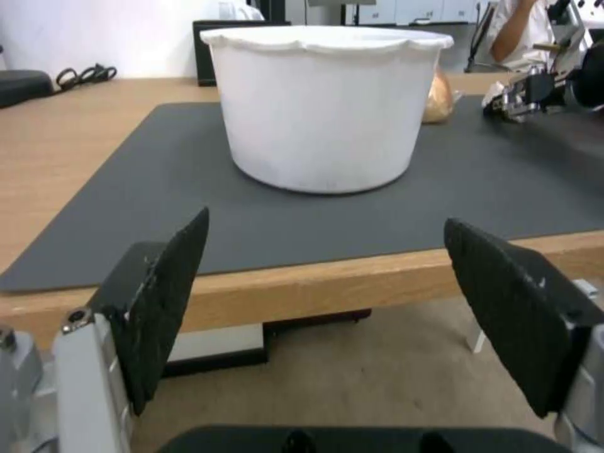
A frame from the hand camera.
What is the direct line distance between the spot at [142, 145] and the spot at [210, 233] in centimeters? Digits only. 19.5
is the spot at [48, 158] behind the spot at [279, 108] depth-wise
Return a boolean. True
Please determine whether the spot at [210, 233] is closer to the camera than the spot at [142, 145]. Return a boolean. True
